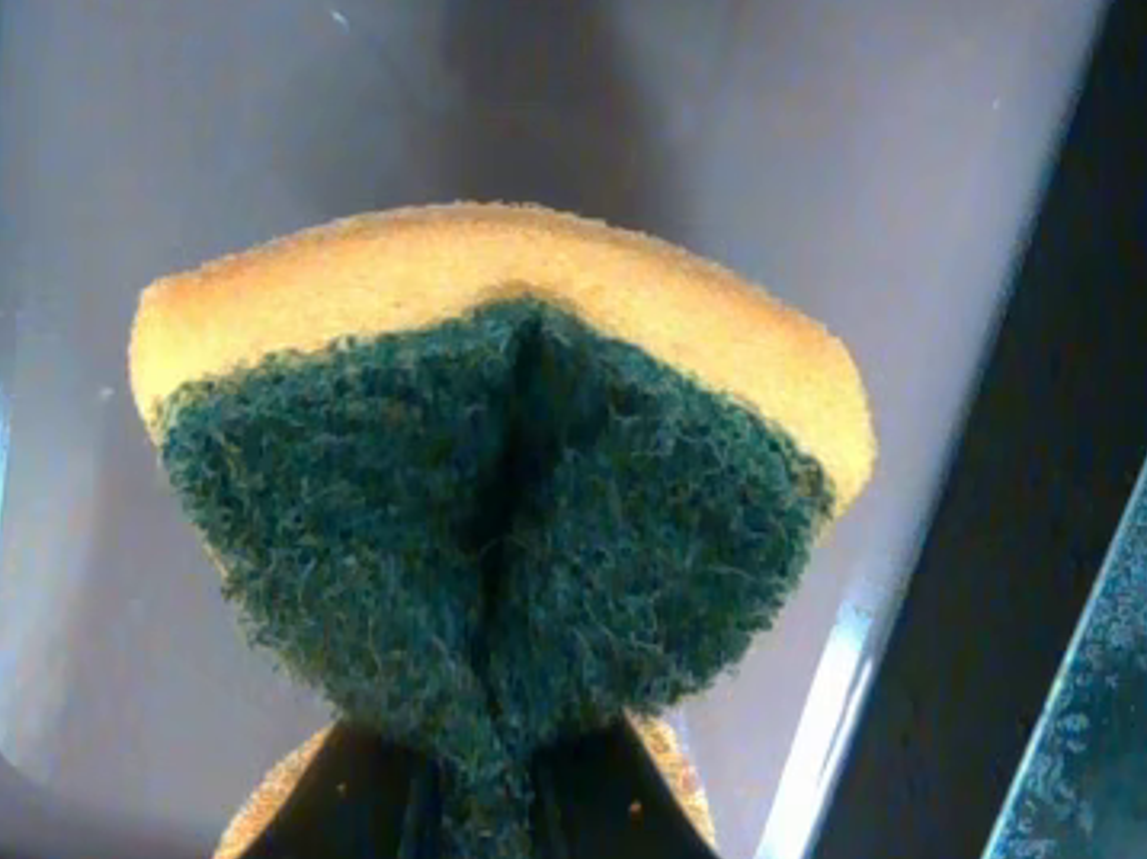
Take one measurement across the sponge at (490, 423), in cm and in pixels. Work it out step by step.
Physical size ≈ 4.6 cm
Edge pixels: (327, 225), (704, 683)
Apparent size = √((704 − 327)² + (683 − 225)²) = 593 px
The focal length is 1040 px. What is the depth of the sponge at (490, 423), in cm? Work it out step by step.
Depth = focal length × physical size / apparent size = 1040 × 4.6 / 593 = 8.1 cm
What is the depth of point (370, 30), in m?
0.166
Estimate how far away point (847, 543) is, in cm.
18.4
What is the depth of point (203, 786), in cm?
20.2
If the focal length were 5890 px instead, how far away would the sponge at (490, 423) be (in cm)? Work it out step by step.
Depth = focal length × physical size / apparent size = 5890 × 4.6 / 593 = 45.7 cm
